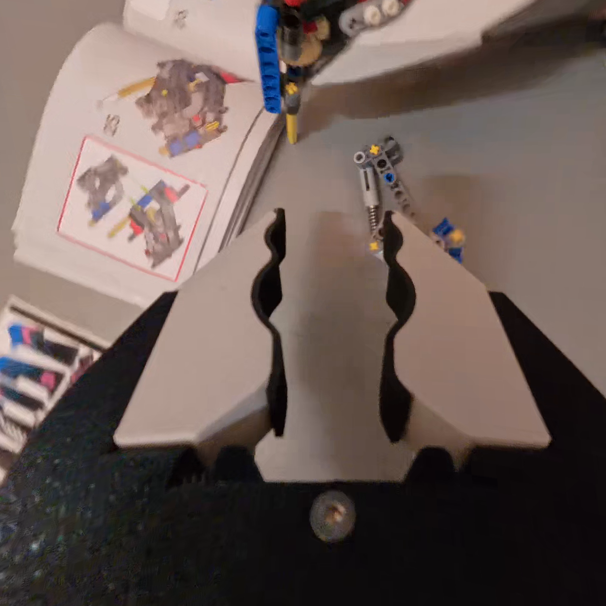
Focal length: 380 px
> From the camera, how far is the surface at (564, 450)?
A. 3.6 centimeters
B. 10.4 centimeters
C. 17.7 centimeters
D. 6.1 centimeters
D
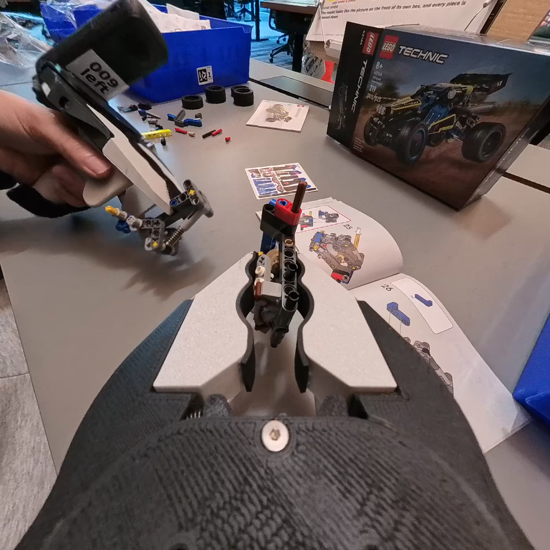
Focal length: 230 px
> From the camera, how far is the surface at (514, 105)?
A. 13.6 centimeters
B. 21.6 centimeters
B
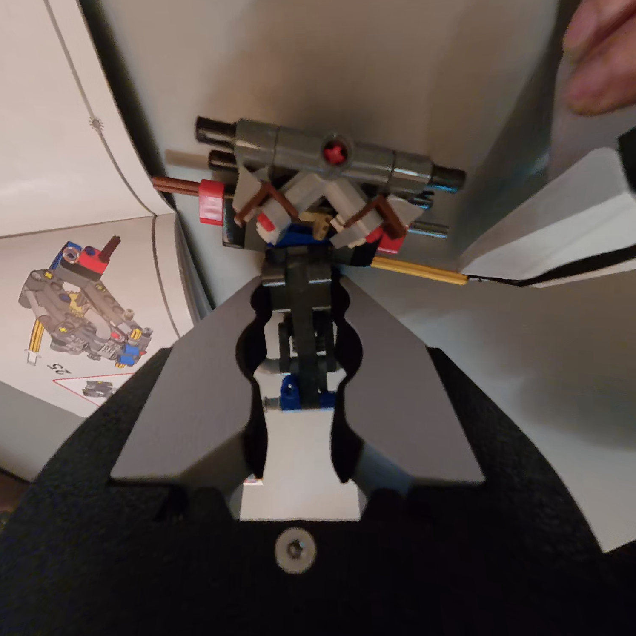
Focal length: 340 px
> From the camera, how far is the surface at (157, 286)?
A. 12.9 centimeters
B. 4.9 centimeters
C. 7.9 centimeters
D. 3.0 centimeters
A
